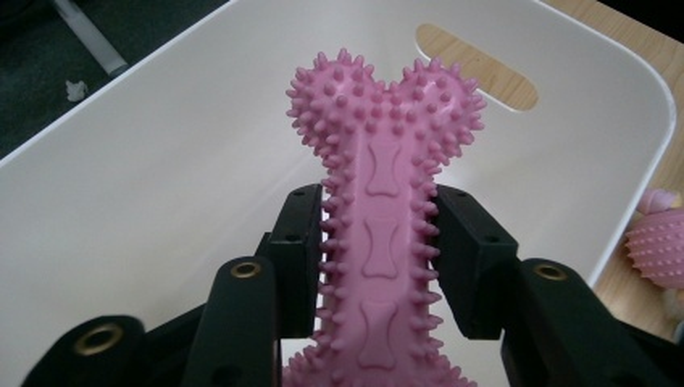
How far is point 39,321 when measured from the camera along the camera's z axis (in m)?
0.159

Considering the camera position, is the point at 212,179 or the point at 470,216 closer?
the point at 470,216

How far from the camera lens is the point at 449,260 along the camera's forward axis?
8.3 centimetres

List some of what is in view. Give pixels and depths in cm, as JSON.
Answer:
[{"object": "spiky pink bone toy", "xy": [379, 210], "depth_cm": 7.8}]

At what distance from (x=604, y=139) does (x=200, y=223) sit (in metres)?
0.242

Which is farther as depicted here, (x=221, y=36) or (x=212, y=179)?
(x=212, y=179)

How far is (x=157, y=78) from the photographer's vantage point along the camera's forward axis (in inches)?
6.17

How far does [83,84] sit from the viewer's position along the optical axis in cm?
114.5

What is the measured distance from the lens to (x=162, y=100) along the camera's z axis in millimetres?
165

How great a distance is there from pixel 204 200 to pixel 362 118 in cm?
18.0

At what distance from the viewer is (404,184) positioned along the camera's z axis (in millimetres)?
80

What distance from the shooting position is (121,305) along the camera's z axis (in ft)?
0.697

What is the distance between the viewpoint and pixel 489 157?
243 mm

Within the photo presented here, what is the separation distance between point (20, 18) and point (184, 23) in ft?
1.989

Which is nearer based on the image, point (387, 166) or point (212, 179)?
point (387, 166)

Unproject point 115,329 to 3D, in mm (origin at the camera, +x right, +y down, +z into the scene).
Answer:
(-36, 21, 54)

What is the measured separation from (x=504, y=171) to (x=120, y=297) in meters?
0.259

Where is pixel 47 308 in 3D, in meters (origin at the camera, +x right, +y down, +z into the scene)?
(-0.140, 0.055, 0.165)
